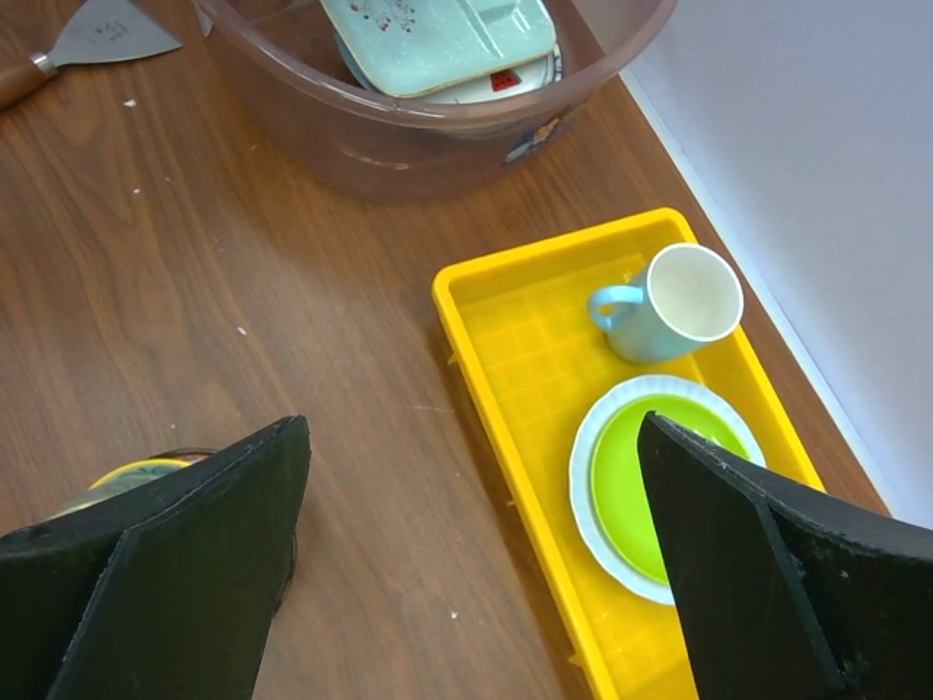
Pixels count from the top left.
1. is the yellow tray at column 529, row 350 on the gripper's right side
yes
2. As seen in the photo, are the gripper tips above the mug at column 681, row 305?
No.
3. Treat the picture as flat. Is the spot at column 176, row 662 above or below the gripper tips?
The spot at column 176, row 662 appears below the gripper tips in the picture.
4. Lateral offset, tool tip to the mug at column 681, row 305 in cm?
The sideways correction needed to align the end effector with the mug at column 681, row 305 is 16.2 cm to the right.
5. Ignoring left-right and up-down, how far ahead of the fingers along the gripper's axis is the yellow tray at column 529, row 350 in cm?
Only counting the approach direction, the yellow tray at column 529, row 350 is forward of the fingertip plane by 24.8 cm.
